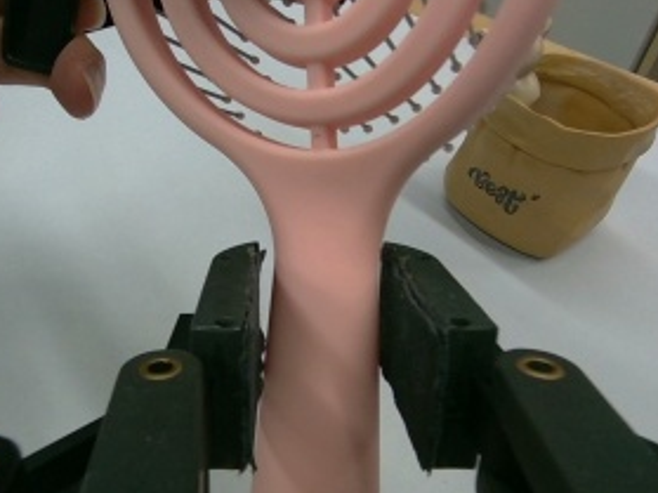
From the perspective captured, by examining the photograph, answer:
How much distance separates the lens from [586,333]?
24.8 centimetres

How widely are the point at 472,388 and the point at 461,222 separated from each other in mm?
232

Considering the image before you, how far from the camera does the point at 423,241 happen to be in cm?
28.5

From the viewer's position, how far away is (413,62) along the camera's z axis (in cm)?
8.0

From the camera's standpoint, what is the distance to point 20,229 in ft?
0.90

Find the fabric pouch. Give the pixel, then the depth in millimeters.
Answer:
(564, 166), 238 millimeters

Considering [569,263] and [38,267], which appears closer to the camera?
[38,267]

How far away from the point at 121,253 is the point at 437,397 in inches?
9.16

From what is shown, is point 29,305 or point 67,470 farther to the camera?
point 29,305

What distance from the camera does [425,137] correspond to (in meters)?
0.08

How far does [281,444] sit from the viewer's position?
86 mm

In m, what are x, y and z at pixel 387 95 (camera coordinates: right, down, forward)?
(0.009, -0.023, 0.081)

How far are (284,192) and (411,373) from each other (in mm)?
35

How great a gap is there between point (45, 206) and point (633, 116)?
1.038 ft

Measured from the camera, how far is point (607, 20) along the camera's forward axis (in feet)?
4.29

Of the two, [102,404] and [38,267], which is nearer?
[102,404]

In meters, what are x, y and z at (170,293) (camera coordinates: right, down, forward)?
(-0.080, 0.024, 0.251)

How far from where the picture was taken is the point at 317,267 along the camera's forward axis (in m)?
0.08
